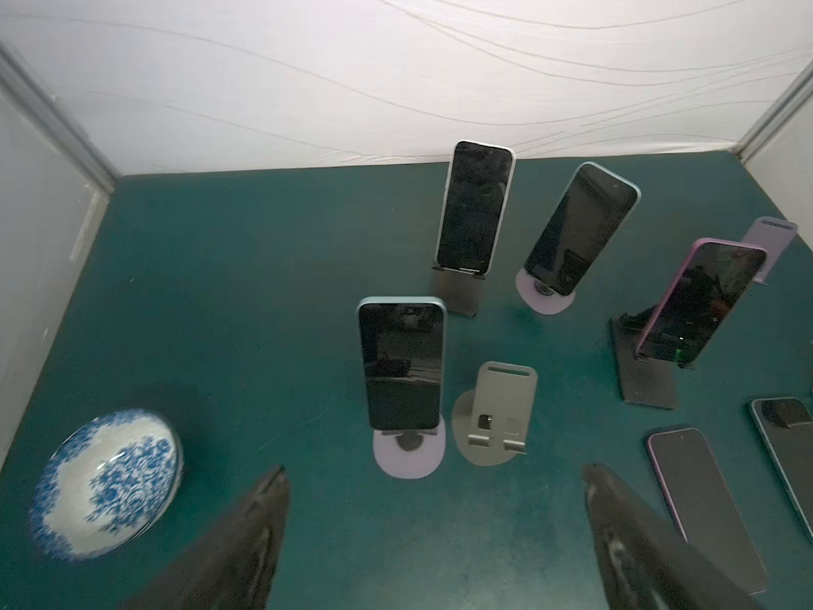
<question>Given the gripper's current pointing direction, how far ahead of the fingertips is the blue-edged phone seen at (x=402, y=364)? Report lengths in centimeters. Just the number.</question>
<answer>18.0</answer>
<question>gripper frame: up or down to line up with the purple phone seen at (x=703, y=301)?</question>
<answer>down</answer>
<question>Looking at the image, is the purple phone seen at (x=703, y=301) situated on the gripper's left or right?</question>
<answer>right</answer>
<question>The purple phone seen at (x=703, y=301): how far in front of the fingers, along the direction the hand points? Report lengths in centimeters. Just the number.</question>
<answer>25.6</answer>
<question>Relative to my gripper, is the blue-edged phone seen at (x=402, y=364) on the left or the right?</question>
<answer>left</answer>
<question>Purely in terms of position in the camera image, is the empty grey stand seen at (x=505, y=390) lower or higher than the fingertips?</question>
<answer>Higher.</answer>
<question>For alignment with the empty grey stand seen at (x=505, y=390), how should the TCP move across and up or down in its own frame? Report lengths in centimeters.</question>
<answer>right: 7.3, down: 14.6</answer>
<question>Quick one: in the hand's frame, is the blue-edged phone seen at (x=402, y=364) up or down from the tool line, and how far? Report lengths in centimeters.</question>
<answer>down: 9.8</answer>
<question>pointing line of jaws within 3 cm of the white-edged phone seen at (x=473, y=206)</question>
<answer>Nope.</answer>
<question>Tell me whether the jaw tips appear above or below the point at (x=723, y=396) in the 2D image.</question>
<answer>Below.</answer>
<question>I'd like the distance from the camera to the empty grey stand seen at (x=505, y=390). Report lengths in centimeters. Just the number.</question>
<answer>34.0</answer>
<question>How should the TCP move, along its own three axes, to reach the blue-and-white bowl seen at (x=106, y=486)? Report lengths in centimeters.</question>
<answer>left: 32.8, down: 23.1, forward: 16.9</answer>
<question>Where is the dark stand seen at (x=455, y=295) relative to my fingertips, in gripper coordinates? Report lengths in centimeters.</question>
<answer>right: 3.5, down: 13.4, forward: 37.2</answer>
